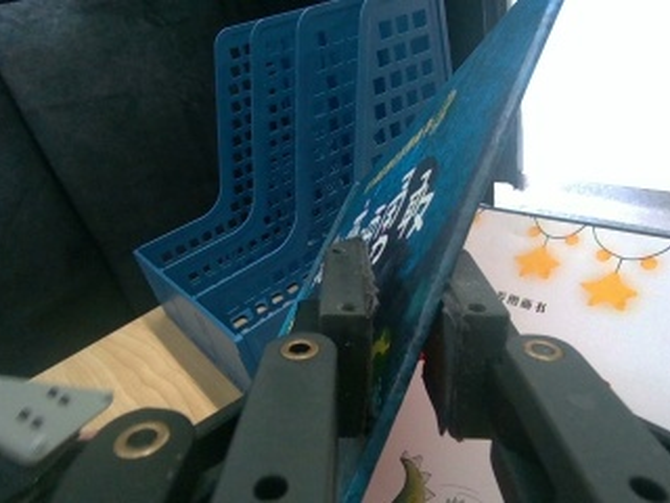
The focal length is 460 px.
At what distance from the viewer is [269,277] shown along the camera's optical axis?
42.0cm

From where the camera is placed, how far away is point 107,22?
1.069 m

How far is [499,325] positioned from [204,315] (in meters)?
0.318

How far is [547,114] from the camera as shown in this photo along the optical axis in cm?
166.9

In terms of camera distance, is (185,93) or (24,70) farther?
(185,93)

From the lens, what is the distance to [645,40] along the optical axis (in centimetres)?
134.5

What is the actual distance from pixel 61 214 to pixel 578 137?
65.44 inches

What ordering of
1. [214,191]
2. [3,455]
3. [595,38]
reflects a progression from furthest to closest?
[595,38], [214,191], [3,455]

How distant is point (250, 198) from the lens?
22.45 inches

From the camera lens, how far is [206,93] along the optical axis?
4.029 ft

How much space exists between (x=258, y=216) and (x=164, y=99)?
2.756 feet

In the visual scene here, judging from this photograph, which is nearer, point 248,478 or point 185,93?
point 248,478

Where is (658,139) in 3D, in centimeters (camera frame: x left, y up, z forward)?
(-106.9, 37.1, 144.6)

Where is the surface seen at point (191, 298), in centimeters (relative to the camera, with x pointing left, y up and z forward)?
(11.7, -3.9, 37.9)

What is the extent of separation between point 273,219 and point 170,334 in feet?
0.557

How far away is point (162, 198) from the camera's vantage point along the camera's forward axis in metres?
1.232

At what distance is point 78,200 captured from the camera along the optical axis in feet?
3.644
